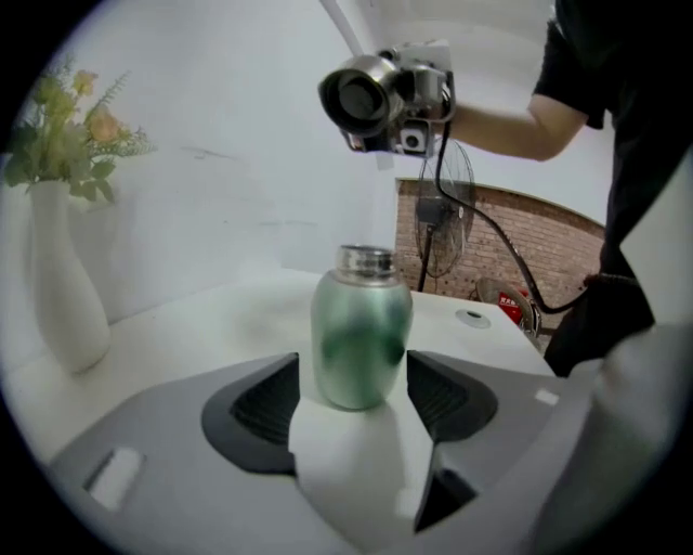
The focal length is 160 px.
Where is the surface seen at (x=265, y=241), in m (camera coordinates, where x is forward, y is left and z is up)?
(0.425, 0.228, 0.100)

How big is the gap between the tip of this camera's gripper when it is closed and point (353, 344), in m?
0.033

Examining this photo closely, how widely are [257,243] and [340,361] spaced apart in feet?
1.365

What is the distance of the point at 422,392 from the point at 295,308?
0.753 ft

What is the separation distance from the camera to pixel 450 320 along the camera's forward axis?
0.752 ft

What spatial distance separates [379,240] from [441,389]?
1.428 metres

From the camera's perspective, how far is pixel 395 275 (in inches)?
3.55

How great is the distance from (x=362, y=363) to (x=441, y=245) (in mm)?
1330

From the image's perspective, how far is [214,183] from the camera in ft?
0.851

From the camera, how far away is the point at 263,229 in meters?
0.410

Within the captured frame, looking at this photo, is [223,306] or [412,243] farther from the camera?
[412,243]

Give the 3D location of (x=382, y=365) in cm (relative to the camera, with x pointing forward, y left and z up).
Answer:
(8.7, -2.1, -5.2)

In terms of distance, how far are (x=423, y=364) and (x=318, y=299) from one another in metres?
0.066

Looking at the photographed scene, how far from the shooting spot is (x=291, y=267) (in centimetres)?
54.8

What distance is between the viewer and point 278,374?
6.3 cm

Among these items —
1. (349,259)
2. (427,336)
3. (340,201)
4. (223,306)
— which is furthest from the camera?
(340,201)

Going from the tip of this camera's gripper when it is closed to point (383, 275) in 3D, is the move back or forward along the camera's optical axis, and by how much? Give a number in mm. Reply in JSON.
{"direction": "back", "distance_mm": 25}

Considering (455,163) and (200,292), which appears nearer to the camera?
(200,292)

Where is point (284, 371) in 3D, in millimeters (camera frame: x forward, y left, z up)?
(68, 29, -44)

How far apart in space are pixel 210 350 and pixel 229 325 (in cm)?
5.4

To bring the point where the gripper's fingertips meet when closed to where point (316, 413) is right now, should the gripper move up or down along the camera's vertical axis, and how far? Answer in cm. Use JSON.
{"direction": "down", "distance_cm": 5.0}

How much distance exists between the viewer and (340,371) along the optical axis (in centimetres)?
8.9

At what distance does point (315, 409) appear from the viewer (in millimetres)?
104

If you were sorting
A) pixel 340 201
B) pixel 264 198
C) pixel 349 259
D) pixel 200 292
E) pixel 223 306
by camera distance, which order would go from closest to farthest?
pixel 349 259
pixel 223 306
pixel 200 292
pixel 264 198
pixel 340 201

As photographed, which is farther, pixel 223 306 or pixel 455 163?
pixel 455 163

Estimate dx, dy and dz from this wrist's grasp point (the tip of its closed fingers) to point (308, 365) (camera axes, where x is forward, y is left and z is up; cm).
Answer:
(3.8, 4.7, -3.5)

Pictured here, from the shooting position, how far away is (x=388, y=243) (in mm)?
1408
